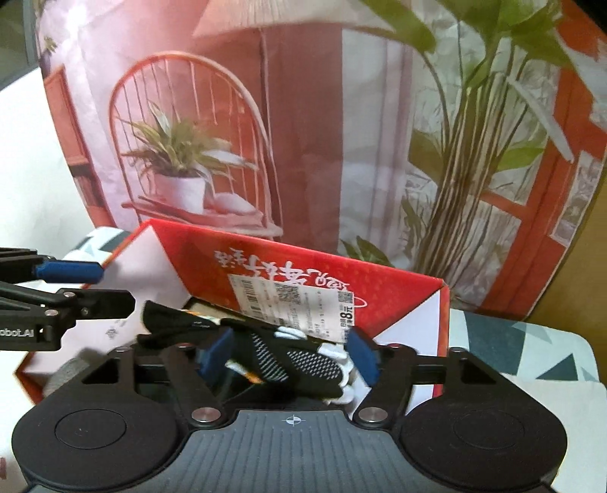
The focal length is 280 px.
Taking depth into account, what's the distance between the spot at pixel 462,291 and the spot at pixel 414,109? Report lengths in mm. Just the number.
322
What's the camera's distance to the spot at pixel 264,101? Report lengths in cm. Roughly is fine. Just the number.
39
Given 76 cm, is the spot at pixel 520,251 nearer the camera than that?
Yes.
